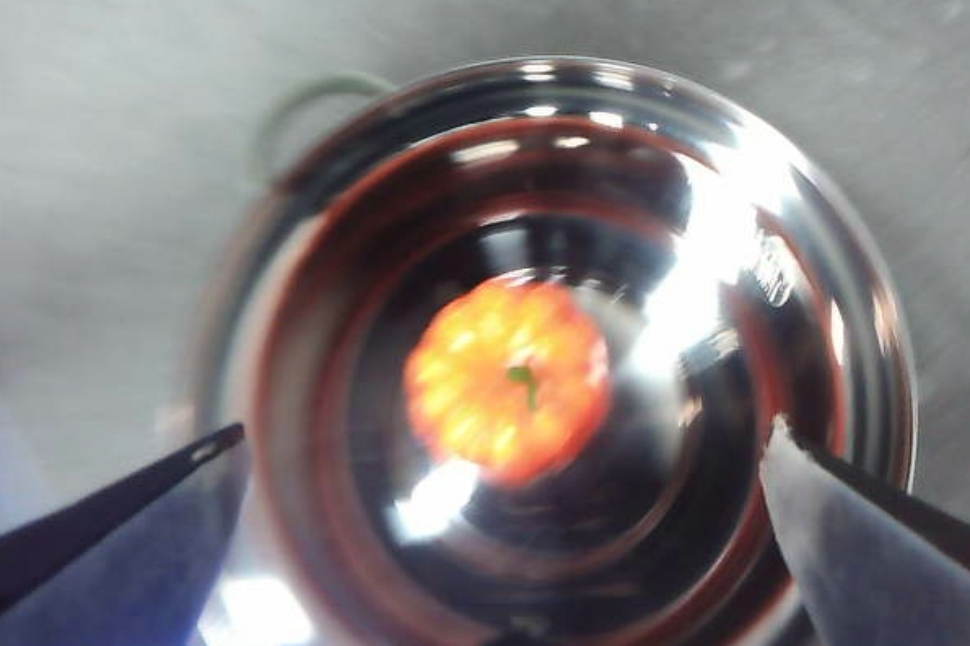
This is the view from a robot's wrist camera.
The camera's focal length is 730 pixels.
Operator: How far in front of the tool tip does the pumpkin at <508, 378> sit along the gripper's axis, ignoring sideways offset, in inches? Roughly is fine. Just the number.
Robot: 5
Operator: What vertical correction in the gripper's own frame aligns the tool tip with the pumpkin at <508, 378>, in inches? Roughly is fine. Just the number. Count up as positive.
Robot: -2
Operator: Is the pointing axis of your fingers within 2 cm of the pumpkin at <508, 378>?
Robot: nope
